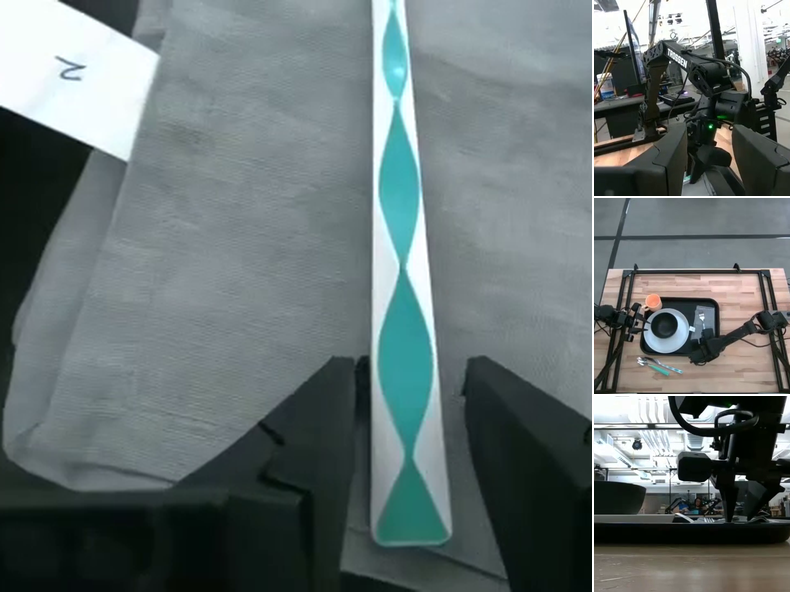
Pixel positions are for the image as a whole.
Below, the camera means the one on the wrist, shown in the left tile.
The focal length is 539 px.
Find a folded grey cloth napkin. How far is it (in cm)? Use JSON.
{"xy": [226, 245], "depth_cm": 11.6}
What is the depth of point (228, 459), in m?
0.066
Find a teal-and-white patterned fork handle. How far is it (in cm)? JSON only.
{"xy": [403, 313], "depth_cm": 10.7}
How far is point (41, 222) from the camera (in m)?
0.129
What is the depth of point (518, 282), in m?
0.116
